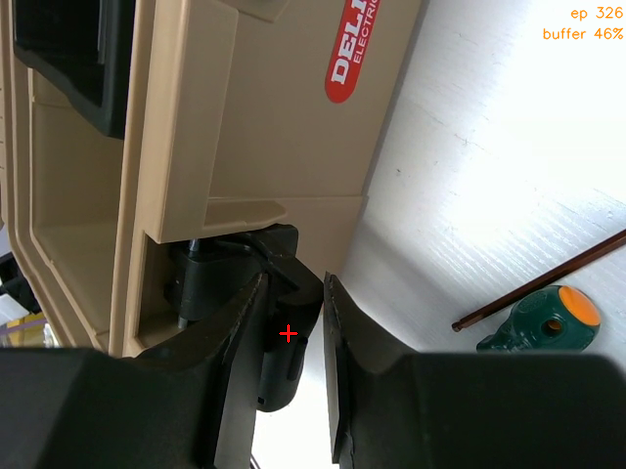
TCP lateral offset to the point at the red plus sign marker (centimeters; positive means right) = -0.2
